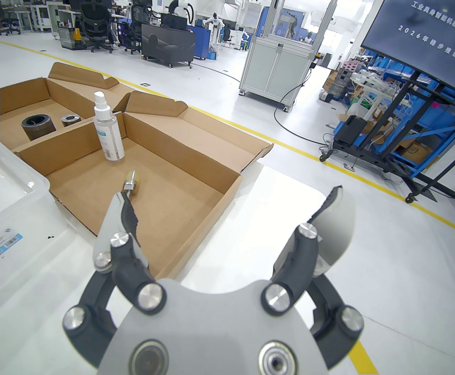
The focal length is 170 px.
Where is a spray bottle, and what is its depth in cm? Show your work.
Position in the image: (108, 132)
Endpoints: (97, 91), (116, 161)
Span in pixels = sqrt((116 - 97)**2 + (161 - 91)**2) = 73 px
True span ~ 14.1 cm
Distance from the camera = focal length * true span / span in pixels = 170 * 14.1 / 73 = 32.8 cm
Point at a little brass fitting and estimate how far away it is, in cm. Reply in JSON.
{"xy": [130, 180], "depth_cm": 32.5}
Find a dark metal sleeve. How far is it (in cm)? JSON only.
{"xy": [36, 126], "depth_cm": 31.0}
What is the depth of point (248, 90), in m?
2.764
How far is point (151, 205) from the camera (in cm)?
32.1
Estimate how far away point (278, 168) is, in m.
1.528
